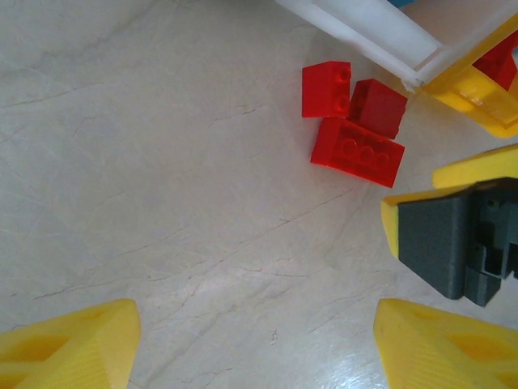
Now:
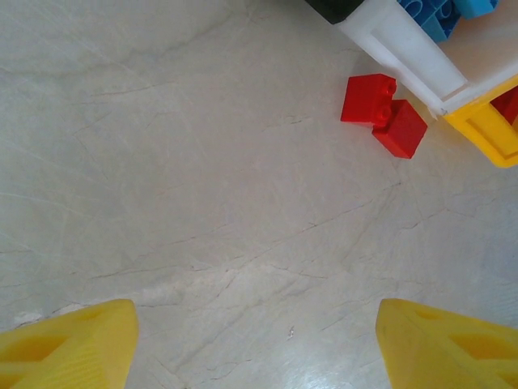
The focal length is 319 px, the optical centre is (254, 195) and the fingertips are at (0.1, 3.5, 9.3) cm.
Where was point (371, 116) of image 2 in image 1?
[328, 108]
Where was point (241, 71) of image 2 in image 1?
[176, 63]
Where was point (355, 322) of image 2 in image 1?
[350, 320]
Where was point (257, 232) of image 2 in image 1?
[220, 234]
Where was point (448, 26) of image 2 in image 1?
out of view
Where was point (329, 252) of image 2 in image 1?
[307, 248]
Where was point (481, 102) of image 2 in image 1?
[461, 66]
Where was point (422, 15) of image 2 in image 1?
out of view
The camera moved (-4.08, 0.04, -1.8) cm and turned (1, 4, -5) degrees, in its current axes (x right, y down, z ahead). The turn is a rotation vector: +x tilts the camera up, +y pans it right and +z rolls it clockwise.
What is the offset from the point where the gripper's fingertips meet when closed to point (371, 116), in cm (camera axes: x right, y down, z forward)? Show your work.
Match in image 1: (328, 108)
Lens distortion: small
With the camera's turn undone = (328, 108) rotated by (-1, -4, 5) degrees = (312, 121)
Disparity in x = 312 - 371 = -59 px
Pixels from centre = 312 - 254 = 58 px
Depth = (focal length * move right - pixels from centre * move ahead) / disparity = (319 * (-4.08) - 58 * (-1.8)) / (-59) = (-1301.52 - (-104.4)) / (-59) = -1197.12 / (-59) = 20.3 cm
Right of the camera = (x - centre x) * depth / focal length = (371 - 254) * 20.3 / 319 = 7.4 cm
Down from the camera = (y - centre y) * depth / focal length = (116 - 195) * 20.3 / 319 = -5.0 cm
Offset = (right, down, depth) - fingertips = (7.4, -5.0, 20.3) - (0.1, 3.5, 9.3) = (7.3, -8.5, 11.0) cm
Would closing now pinch that exact spot? no
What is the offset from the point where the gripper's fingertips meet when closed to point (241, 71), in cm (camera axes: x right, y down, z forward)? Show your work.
Match in image 1: (176, 63)
Lens distortion: small
With the camera's turn undone = (176, 63) rotated by (-1, -4, 5) degrees = (164, 60)
Disparity in x = 164 - 241 = -77 px
Pixels from centre = 164 - 254 = -90 px
Depth = (focal length * move right - pixels from centre * move ahead) / disparity = (319 * (-4.08) - (-90) * (-1.8)) / (-77) = (-1301.52 - 162) / (-77) = -1463.52 / (-77) = 19.0 cm
Right of the camera = (x - centre x) * depth / focal length = (241 - 254) * 19.0 / 319 = -0.8 cm
Down from the camera = (y - centre y) * depth / focal length = (71 - 195) * 19.0 / 319 = -7.4 cm
Offset = (right, down, depth) - fingertips = (-0.8, -7.4, 19.0) - (0.1, 3.5, 9.3) = (-0.9, -10.9, 9.7) cm
Would closing now pinch that exact spot? no
